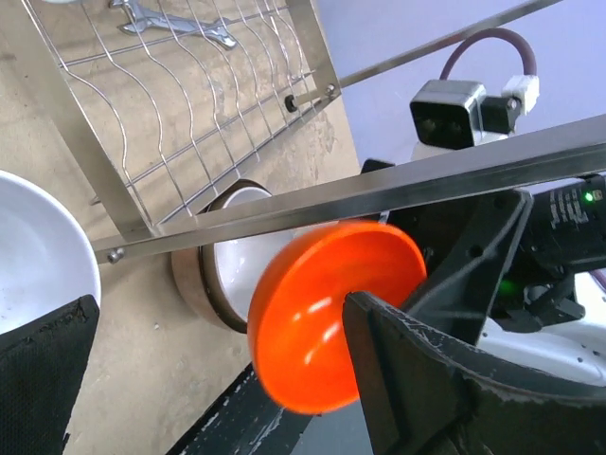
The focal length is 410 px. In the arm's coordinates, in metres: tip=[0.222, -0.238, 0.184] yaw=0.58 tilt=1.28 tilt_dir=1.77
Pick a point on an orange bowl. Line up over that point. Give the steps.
Orange bowl: pixel (349, 256)
Spot straight below the gripper: (17, 315)
Gap right in the image ≈ 0.094 m
Gap up in the image ≈ 0.030 m
Image right, in the arm's axes = (cos(yaw), sin(yaw)) = (cos(0.58), sin(0.58)) = (0.836, 0.548)
Image up, in the arm's axes = (-sin(yaw), cos(yaw)) = (-0.548, 0.836)
Move = gap right · image right + gap up · image up = 0.094 · (0.836, 0.548) + 0.030 · (-0.548, 0.836) = (0.062, 0.077) m
Target = tip + move = (0.222, -0.238) + (0.062, 0.077) = (0.284, -0.161) m
Distance to move = √(0.062² + 0.077²) = 0.099 m
Lined up already (within 0.02 m)? 0.099 ≥ 0.02, so no
